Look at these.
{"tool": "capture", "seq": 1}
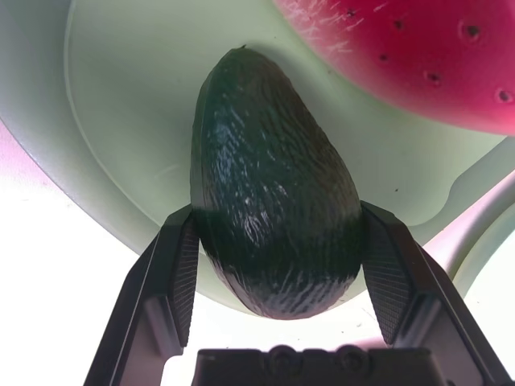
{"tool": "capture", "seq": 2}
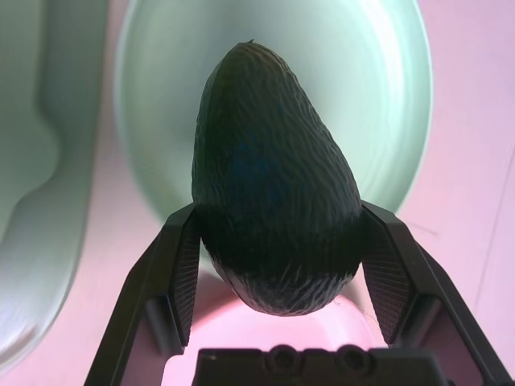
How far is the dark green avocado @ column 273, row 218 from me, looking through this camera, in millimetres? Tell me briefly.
Estimated at 85 mm.
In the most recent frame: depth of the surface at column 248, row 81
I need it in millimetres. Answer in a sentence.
The depth is 90 mm.
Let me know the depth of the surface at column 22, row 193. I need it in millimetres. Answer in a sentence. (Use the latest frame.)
I'd say 132 mm.
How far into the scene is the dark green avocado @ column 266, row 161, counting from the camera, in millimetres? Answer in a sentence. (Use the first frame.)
Its depth is about 87 mm.
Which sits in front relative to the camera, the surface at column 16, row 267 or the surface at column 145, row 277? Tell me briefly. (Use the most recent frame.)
The surface at column 145, row 277, it seems.
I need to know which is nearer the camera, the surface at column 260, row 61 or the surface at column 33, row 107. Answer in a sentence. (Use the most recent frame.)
The surface at column 260, row 61 is in front.
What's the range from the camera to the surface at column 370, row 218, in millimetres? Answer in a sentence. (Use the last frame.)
It's 102 mm away.
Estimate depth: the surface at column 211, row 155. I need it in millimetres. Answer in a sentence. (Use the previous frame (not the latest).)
I'd say 91 mm.
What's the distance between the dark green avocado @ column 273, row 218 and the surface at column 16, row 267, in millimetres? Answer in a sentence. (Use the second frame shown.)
I'd say 122 mm.
